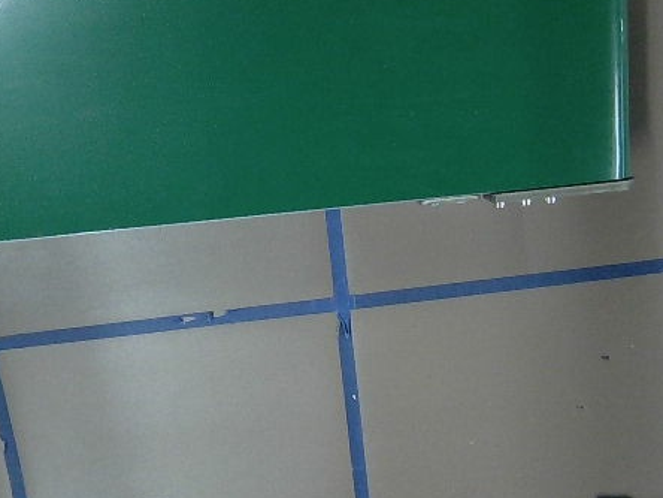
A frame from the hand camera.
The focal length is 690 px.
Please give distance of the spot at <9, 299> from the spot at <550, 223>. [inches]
14.3 in.

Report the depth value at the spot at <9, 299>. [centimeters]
46.5 cm.

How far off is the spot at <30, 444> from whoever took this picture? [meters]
0.486 m.

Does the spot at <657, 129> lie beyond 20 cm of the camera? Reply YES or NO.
YES.

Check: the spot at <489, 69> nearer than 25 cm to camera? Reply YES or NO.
NO.

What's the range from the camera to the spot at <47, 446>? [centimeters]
48.6 cm.

